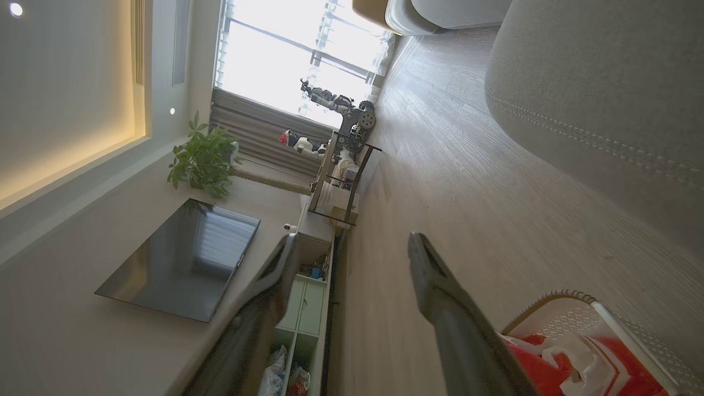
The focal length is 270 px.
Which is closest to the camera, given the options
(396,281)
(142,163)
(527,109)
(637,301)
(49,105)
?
(527,109)

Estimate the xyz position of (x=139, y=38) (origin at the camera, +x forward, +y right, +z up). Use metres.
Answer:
(2.733, -2.153, 1.643)

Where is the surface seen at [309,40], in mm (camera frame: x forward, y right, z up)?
(3637, -552, 2108)

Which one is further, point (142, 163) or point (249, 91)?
point (249, 91)

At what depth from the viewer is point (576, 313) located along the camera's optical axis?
37.2 centimetres

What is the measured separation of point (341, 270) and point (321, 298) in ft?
2.22

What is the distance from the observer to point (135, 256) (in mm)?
2180

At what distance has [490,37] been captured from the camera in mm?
1116

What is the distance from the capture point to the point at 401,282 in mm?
1279

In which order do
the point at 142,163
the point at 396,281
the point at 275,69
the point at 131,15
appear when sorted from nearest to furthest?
the point at 396,281 → the point at 131,15 → the point at 142,163 → the point at 275,69

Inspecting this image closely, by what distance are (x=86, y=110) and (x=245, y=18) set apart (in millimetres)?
2144

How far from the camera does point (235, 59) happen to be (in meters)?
3.78

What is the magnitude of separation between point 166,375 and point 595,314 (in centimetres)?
219.7

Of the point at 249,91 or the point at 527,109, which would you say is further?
the point at 249,91

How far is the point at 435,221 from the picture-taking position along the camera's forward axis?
1.13 metres

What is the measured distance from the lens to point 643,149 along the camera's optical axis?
0.16m

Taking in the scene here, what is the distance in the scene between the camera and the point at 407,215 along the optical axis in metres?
1.45

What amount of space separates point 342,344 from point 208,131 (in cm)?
347.2

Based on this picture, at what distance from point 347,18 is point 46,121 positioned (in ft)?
10.71

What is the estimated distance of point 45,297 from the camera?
182.7 cm

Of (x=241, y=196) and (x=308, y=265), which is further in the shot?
(x=241, y=196)

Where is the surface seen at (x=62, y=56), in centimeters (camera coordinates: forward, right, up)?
(213.5, -235.2, 117.2)

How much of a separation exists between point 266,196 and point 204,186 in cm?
71.8
